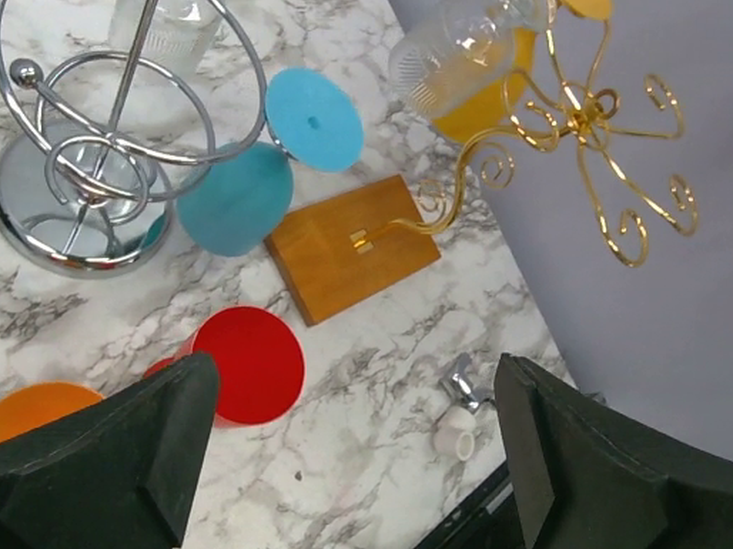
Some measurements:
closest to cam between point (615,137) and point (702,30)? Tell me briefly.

Point (702,30) is closer to the camera.

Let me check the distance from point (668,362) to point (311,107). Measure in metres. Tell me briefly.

Roughly 0.62 m in a straight line.

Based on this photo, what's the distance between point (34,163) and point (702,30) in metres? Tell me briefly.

It comes to 0.68 m.

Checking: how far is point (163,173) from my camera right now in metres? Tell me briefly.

0.55 m from the camera.

